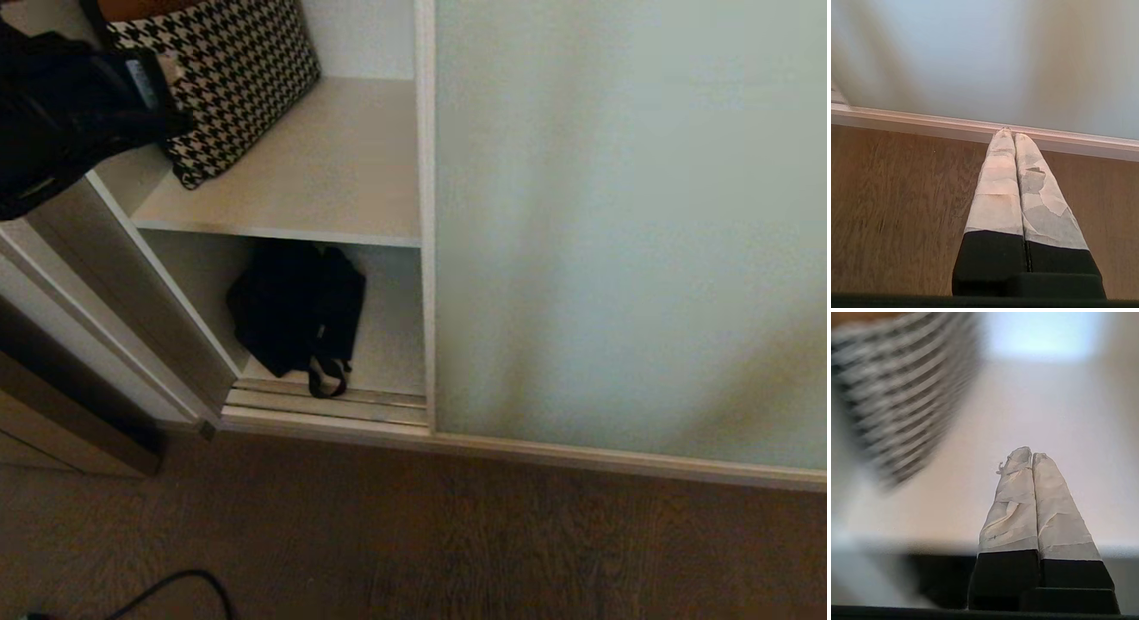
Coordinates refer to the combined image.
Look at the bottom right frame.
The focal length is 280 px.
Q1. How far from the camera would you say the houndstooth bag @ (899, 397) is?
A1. Somewhere near 0.370 metres.

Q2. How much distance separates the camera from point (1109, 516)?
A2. 0.384 metres.

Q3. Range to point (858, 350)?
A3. 0.319 metres or so.

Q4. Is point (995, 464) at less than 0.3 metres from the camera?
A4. No.

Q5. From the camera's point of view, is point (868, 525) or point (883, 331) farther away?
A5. That's point (868, 525).

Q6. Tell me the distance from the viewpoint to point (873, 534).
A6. Close to 0.370 metres.

